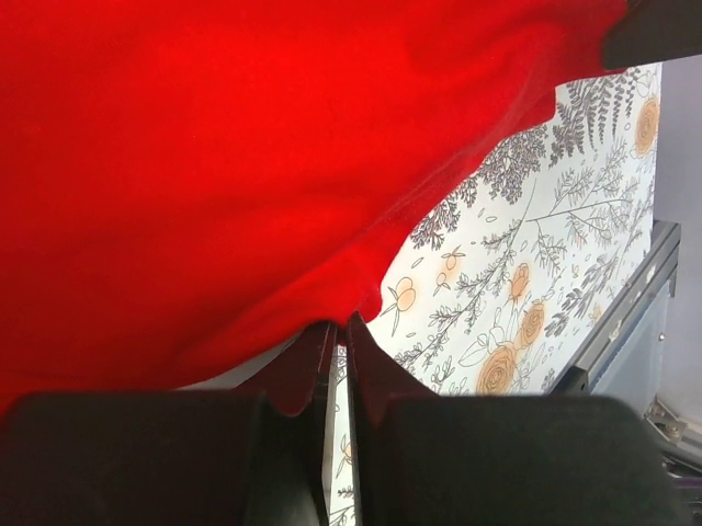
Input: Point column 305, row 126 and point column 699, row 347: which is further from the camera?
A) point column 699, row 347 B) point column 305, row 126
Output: A
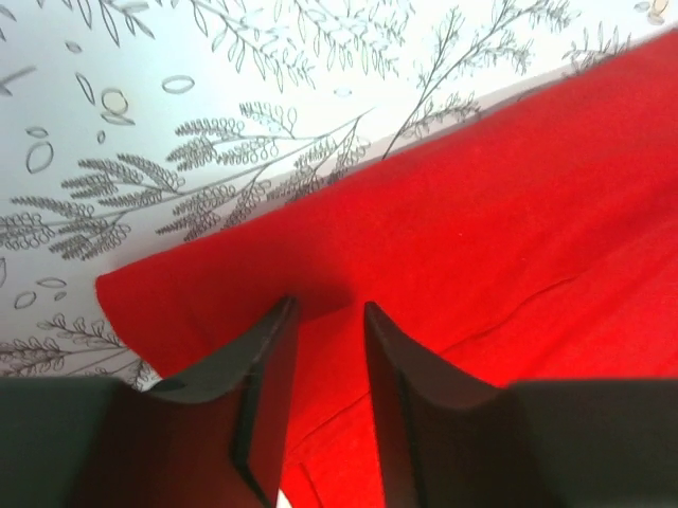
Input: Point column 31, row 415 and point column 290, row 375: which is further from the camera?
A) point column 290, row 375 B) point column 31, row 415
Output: A
